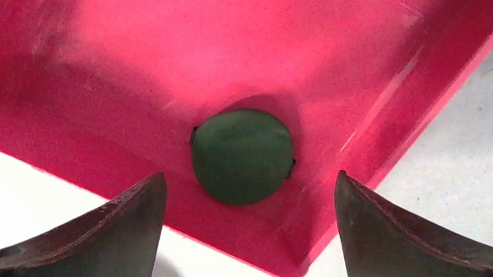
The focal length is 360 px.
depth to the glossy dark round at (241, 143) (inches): 7
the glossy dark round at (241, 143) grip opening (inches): 2
